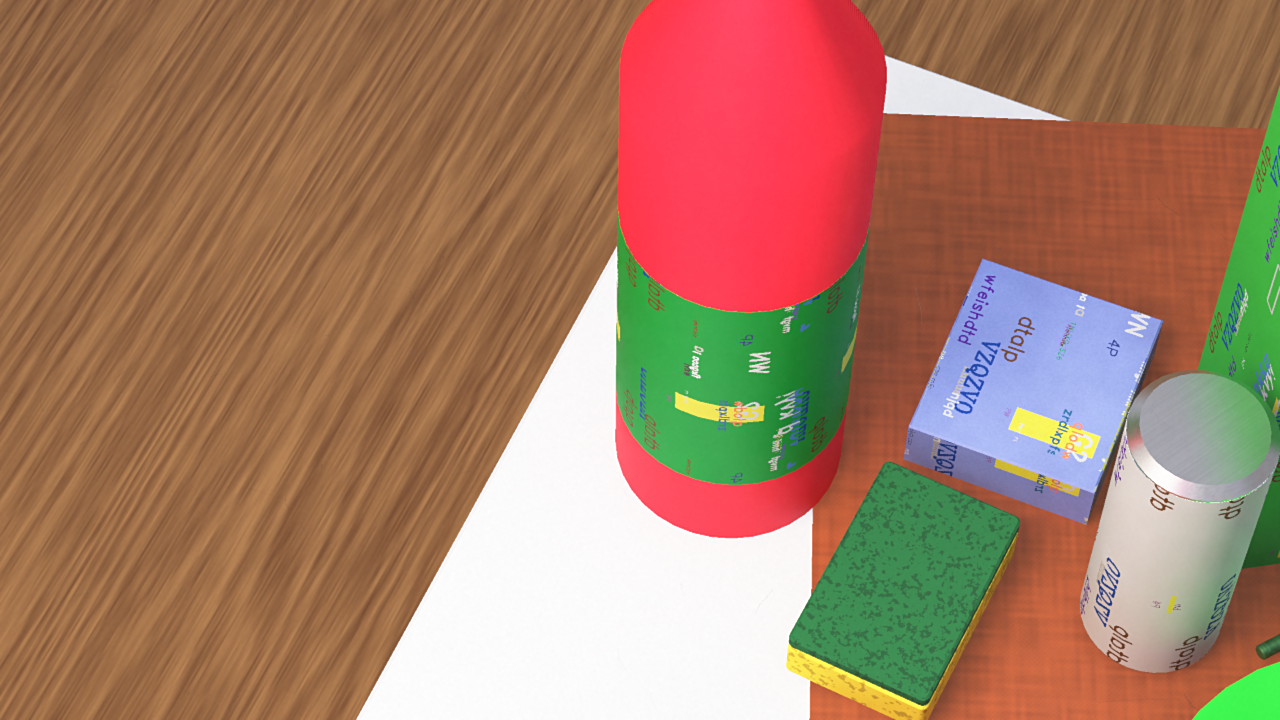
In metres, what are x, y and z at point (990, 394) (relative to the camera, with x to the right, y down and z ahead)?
(0.134, 0.013, 1.247)

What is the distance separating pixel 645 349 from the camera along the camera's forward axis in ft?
3.80

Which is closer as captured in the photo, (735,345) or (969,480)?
(735,345)

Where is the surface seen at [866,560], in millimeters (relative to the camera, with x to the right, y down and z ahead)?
(84, 74, 1206)

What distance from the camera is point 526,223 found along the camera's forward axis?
2.27m

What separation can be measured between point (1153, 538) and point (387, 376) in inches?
44.31

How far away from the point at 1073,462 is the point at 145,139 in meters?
1.21

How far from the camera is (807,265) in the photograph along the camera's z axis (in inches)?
43.11

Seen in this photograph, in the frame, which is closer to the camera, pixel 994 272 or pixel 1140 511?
pixel 1140 511

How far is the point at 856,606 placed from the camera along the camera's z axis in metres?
1.20

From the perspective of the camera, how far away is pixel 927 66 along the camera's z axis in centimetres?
234.9

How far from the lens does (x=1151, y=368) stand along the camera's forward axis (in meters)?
1.28

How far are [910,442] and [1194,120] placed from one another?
3.724ft

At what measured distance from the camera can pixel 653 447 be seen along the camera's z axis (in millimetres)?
1207

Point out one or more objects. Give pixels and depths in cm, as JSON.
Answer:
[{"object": "sponge", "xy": [902, 594], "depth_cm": 119.9}]

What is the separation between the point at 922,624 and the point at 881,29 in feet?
4.02

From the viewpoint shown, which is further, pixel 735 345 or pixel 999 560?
pixel 999 560

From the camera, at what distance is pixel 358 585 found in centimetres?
211.1
